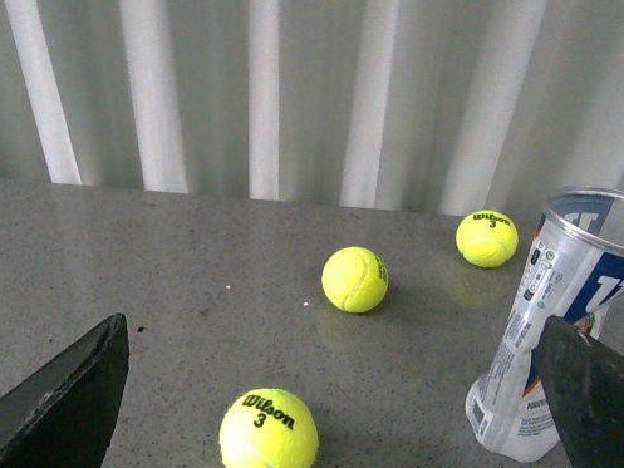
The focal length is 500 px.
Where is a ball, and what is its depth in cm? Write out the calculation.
Pixel: (269, 439)
Edge pixels: (219, 441), (319, 441)
Apparent size = 319 - 219 = 100 px
Actual size ~ 6.9 cm
Depth = focal length * actual size / apparent size = 500 * 6.9 / 100 = 34.5 cm
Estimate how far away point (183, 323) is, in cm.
49.7
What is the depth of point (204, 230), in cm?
65.0
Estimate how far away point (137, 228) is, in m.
0.64
